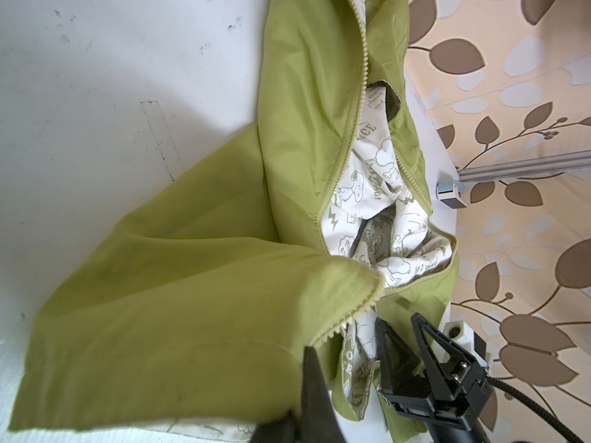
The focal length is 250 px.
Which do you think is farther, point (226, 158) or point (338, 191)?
point (338, 191)

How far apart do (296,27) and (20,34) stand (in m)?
0.217

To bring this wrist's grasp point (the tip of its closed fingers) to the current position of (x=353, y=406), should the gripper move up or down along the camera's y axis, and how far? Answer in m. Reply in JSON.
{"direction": "down", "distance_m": 0.168}

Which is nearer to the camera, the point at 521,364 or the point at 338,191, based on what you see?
the point at 338,191

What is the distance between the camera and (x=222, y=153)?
22.4 cm

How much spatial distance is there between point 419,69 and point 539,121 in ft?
1.097

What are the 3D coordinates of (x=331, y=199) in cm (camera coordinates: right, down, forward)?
(4.3, -2.5, 29.0)

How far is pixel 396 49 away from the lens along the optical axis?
0.361 metres

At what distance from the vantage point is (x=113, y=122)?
17.3 centimetres

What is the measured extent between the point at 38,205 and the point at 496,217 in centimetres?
99.1

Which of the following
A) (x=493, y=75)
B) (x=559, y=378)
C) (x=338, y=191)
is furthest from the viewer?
(x=559, y=378)

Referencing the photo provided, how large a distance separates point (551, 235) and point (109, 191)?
96.0 cm

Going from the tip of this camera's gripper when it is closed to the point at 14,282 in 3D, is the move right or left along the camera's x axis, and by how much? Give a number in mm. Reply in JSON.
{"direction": "left", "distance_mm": 157}

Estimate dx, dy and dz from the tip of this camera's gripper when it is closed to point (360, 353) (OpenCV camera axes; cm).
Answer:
(8.8, 11.5, 23.8)

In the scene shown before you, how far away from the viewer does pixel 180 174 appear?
202mm

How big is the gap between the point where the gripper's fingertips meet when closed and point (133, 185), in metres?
0.164

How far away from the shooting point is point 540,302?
63.2 centimetres

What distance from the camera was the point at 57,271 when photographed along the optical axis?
15.2cm

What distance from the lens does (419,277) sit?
0.327 meters

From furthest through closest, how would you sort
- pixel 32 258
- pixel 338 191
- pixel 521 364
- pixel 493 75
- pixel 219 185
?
pixel 521 364, pixel 493 75, pixel 338 191, pixel 219 185, pixel 32 258

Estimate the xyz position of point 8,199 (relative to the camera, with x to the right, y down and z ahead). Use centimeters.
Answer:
(-15.9, -1.1, 13.9)

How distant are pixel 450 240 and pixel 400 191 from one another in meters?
0.115

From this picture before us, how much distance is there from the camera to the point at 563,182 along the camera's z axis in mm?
681

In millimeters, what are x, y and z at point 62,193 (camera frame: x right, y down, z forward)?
(-144, -16, 154)

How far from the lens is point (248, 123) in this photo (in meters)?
0.249

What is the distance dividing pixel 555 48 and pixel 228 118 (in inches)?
24.88
